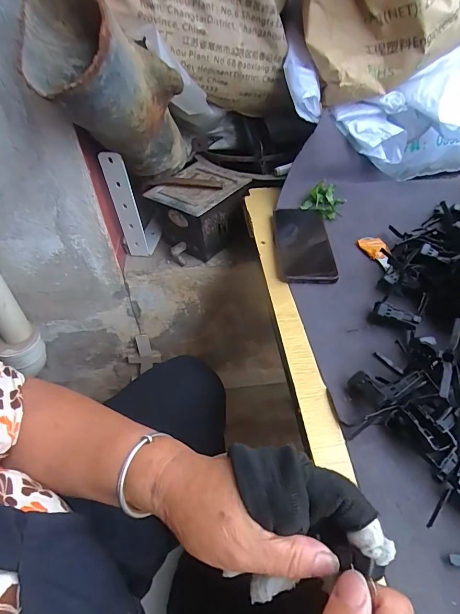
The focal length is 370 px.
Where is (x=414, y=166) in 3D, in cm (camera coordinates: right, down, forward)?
(38.8, -29.5, 77.5)

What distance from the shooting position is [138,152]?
0.541 m

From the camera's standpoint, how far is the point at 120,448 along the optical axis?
0.264 metres

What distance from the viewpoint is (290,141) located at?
756mm

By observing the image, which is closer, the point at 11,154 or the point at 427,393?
the point at 427,393

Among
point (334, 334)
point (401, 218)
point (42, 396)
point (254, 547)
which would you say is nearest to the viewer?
point (254, 547)

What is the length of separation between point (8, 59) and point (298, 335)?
453 millimetres

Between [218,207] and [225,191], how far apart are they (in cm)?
2.8

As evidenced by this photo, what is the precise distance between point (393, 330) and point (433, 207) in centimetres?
30.1

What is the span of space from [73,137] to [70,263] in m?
0.216

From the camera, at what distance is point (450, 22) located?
22.44 inches

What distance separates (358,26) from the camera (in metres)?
0.573

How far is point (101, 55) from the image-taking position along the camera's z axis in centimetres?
34.8

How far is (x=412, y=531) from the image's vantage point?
0.934 feet

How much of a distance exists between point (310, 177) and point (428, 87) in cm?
24.7

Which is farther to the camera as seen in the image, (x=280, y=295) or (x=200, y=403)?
(x=200, y=403)

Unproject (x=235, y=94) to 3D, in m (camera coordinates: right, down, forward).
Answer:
(0.009, -0.358, 0.622)

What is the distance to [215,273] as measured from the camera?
2.219 ft

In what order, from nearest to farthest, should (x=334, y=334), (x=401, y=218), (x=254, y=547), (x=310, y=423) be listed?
(x=254, y=547), (x=310, y=423), (x=334, y=334), (x=401, y=218)

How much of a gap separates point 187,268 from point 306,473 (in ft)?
1.618

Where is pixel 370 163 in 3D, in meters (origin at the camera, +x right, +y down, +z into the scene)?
(0.277, -0.284, 0.728)

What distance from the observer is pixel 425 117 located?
2.215 feet

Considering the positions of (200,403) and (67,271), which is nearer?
(200,403)
